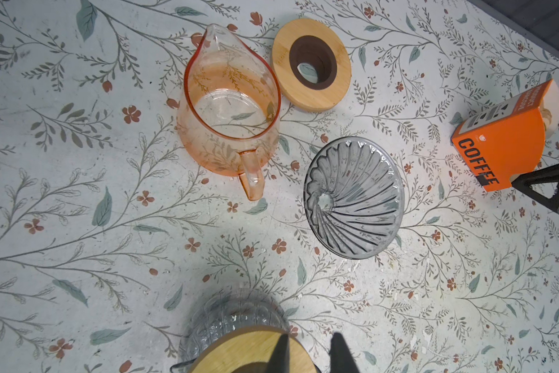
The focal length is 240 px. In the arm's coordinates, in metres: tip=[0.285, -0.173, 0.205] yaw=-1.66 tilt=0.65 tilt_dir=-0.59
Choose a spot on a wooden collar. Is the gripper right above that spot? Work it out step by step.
Wooden collar: at (218, 364)
Going straight down, the gripper lands at: (248, 274)
Gap right in the image ≈ -0.031 m
Gap up in the image ≈ -0.038 m
Image right, in the arm's axes = (cos(yaw), sin(yaw)) = (cos(-1.66), sin(-1.66)) = (-0.089, -0.996)
Image up, in the arm's axes = (-sin(yaw), cos(yaw)) = (0.996, -0.089)
Move = gap right × image right + gap up × image up = -0.031 × (-0.089, -0.996) + (-0.038) × (0.996, -0.089) = (-0.035, 0.034) m
Goal = tip + move = (0.285, -0.173) + (-0.035, 0.034) = (0.250, -0.139) m
Distance to move = √((-0.035)² + 0.034²) = 0.049 m
Lined up (within 0.02 m)? 0.049 ≥ 0.02, so no
